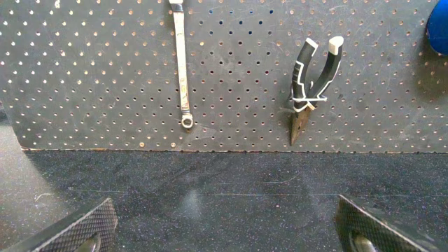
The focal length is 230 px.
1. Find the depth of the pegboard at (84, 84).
Estimated at 336 millimetres.
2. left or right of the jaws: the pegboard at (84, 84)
Left for the pegboard at (84, 84).
